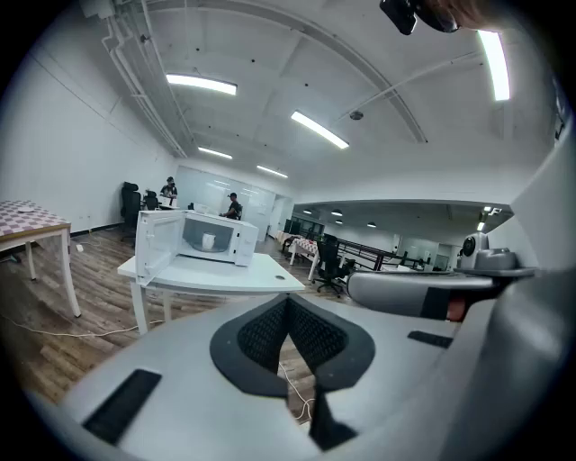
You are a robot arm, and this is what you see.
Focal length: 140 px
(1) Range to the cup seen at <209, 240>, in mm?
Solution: roughly 745 millimetres
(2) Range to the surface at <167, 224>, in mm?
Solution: roughly 452 millimetres
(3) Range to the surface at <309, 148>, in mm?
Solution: roughly 4174 millimetres
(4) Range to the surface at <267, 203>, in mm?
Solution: roughly 5933 millimetres
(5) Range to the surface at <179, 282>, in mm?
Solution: roughly 434 millimetres
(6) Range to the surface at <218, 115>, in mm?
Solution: roughly 3131 millimetres
